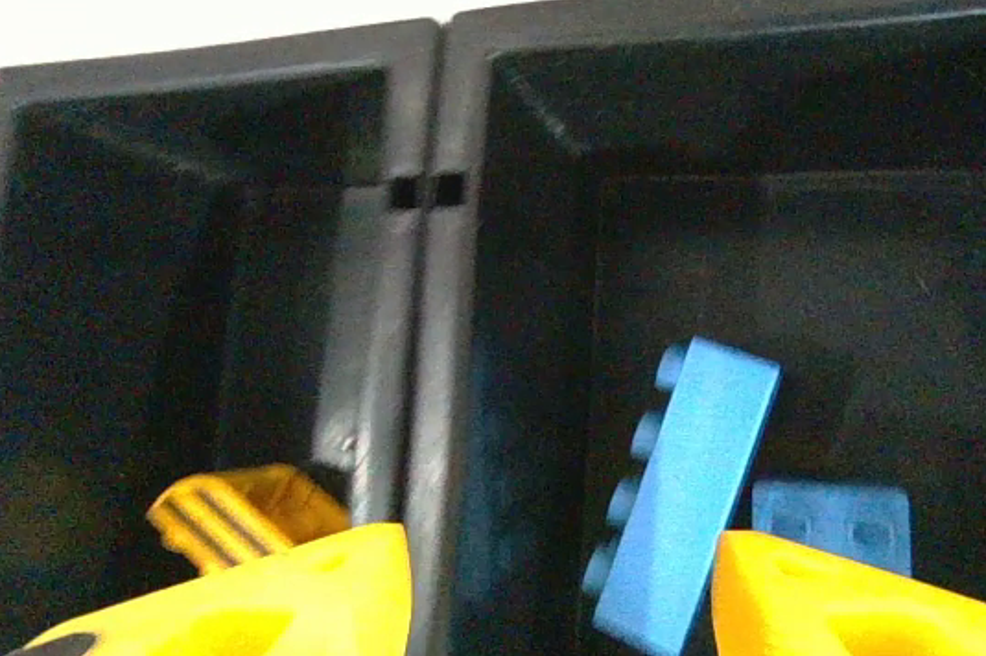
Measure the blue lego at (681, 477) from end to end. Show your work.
Actual span ≈ 6.5 cm
Edge pixels: (623, 640), (728, 349)
Span in the image = √((728 - 623)² + (640 - 349)²) = 309 px
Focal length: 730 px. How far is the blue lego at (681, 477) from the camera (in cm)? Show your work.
Distance from the camera = focal length · actual span / span in the image = 730 · 6.5 / 309 = 15.4 cm
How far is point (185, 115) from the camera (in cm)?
16.9
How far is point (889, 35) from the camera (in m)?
0.113
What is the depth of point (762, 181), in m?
0.187
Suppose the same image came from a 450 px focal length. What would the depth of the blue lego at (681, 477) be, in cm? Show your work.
Distance from the camera = focal length · actual span / span in the image = 450 · 6.5 / 309 = 9.5 cm
